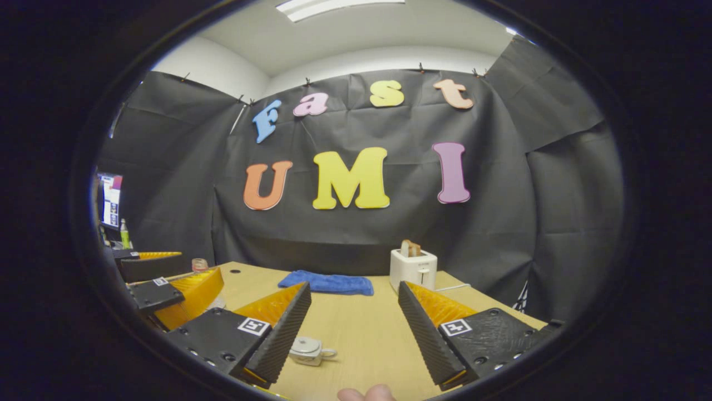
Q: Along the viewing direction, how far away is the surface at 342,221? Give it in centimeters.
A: 78.2 centimeters.
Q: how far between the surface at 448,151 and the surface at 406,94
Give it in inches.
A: 20.0 inches.
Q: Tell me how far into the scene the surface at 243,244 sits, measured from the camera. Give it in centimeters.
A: 83.3 centimeters.
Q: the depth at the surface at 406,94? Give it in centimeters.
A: 82.7 centimeters.
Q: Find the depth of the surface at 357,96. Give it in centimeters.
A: 90.3 centimeters.
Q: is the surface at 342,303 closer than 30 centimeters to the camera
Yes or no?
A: No.
